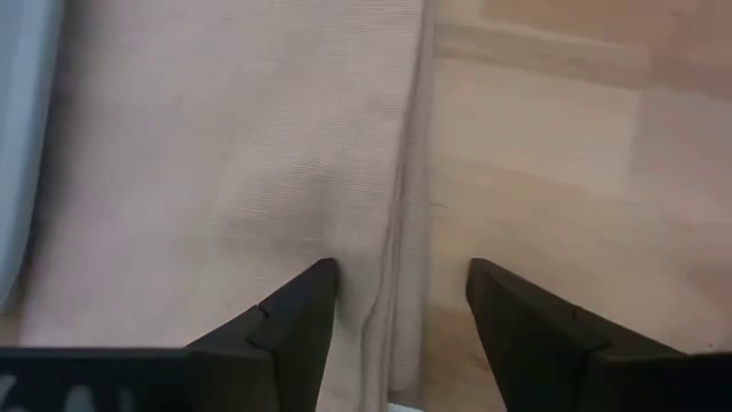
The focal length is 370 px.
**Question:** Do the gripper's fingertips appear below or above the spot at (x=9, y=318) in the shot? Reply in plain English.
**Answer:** In the shot, the gripper's fingertips are above the spot at (x=9, y=318).

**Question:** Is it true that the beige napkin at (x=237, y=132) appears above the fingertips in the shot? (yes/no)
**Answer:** Yes.

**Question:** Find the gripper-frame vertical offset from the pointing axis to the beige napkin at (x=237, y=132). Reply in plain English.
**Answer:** The TCP, moving up or down in the gripper's frame to center on the beige napkin at (x=237, y=132), needs to go 3.7cm up.

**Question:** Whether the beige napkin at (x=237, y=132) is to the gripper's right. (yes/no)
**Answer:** No.

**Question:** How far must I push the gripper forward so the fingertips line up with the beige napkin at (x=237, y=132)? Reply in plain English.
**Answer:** To be level with the beige napkin at (x=237, y=132), the gripper must still advance 2.0cm.

